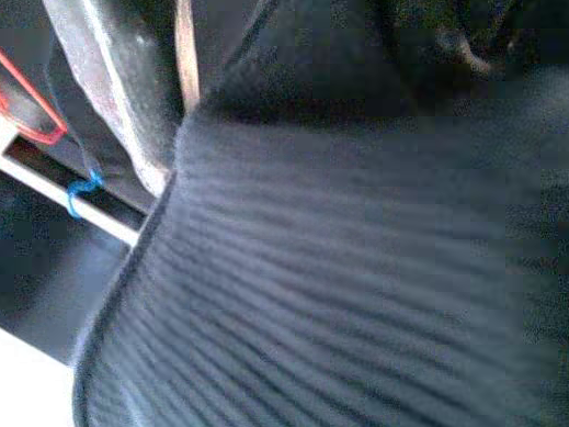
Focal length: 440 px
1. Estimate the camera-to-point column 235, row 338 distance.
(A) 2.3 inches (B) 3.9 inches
A
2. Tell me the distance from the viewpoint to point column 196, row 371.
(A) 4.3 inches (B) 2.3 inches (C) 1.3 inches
B
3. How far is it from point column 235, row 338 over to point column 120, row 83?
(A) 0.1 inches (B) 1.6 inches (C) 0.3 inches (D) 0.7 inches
B
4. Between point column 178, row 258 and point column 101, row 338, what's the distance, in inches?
0.8 inches.
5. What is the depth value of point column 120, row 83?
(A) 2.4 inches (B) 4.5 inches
A
